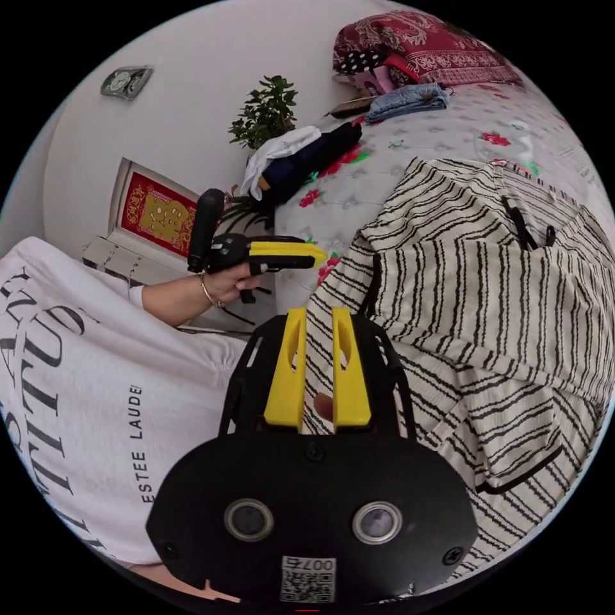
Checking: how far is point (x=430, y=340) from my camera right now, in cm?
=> About 21.8cm.
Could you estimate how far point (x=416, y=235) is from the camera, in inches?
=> About 10.8in.
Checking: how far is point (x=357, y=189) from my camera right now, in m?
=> About 0.447m.
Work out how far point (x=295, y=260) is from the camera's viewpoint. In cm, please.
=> About 24.6cm.
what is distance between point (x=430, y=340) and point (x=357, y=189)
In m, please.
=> About 0.459m.
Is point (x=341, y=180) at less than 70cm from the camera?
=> Yes.
